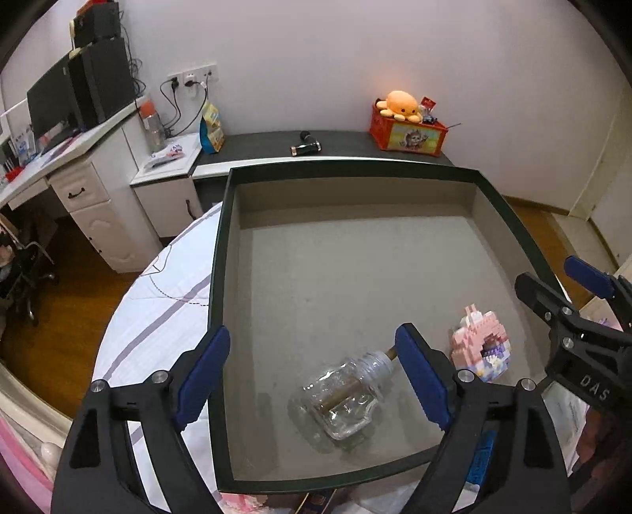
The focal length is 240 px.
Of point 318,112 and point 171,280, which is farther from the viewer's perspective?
point 318,112

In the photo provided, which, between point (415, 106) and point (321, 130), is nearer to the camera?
point (415, 106)

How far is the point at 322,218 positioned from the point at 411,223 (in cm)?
9.5

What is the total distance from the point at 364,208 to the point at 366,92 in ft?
3.382

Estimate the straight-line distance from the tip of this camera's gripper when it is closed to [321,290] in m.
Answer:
0.062

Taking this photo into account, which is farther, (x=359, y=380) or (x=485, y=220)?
(x=485, y=220)

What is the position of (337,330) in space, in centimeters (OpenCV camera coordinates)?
(1.9, 5.0, 17.0)

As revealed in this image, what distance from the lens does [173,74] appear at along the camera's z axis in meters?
0.735

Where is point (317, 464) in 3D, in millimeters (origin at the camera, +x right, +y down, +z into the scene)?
(5, 127, 112)

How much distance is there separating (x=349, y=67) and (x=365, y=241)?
1050 millimetres

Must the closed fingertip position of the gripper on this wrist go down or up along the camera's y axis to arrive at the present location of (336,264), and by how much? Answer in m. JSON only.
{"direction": "up", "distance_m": 0.031}

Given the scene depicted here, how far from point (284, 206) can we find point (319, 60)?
1.000m

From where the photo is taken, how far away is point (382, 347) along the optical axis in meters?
0.162

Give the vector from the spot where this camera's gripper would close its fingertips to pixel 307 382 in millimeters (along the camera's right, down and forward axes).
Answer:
(-2, 45, 16)

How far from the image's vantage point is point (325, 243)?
0.220 metres

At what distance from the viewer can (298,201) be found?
0.231 metres

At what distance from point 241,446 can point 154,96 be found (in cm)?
133.5

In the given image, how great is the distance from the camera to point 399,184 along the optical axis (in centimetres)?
23.3

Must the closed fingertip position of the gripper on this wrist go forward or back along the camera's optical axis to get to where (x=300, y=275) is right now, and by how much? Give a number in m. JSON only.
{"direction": "forward", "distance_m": 0.067}

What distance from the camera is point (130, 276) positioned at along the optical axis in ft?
3.316

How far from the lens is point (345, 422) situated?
0.390 ft

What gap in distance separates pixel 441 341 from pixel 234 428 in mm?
158

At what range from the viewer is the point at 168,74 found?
2.398 feet

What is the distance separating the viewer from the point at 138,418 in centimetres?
5.3

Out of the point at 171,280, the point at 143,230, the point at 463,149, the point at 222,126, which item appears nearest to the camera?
the point at 171,280

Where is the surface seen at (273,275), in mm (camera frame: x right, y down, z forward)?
(-30, 12, 197)

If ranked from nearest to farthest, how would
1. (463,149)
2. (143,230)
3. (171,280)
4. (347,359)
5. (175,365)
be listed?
(175,365) < (347,359) < (171,280) < (143,230) < (463,149)
